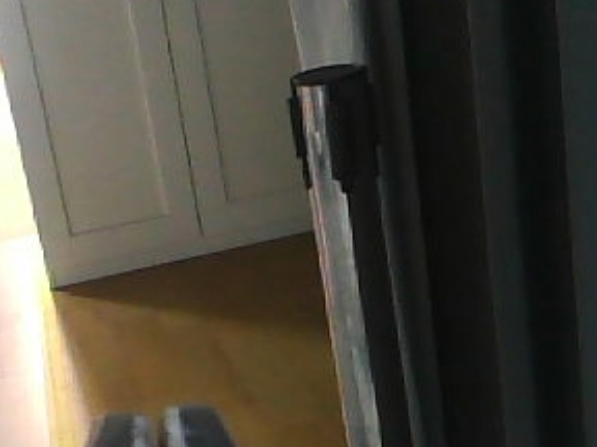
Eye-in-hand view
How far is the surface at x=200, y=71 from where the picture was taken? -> 2915 millimeters
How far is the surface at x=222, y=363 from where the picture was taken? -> 2341 millimeters
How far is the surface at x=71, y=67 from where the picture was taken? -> 2811 millimeters
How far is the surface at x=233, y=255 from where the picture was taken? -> 3034 millimeters
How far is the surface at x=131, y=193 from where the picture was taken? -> 2979 millimeters
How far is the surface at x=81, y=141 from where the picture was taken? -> 2885 millimeters
